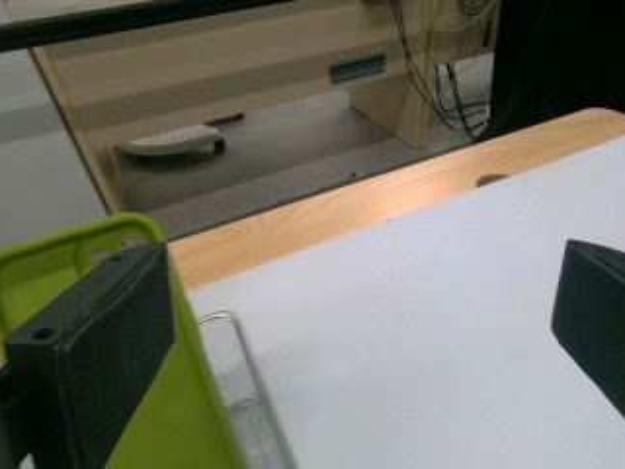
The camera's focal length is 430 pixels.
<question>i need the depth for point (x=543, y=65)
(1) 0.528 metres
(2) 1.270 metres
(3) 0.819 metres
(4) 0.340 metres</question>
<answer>2</answer>
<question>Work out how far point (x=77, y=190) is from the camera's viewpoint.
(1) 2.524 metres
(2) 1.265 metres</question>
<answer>2</answer>
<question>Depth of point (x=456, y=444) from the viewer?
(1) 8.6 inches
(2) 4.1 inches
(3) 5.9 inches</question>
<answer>1</answer>
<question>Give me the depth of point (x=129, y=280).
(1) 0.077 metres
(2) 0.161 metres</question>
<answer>1</answer>
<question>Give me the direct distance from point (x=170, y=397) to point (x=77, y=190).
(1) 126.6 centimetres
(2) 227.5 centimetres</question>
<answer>1</answer>
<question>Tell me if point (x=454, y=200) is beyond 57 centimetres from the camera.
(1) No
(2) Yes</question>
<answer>1</answer>
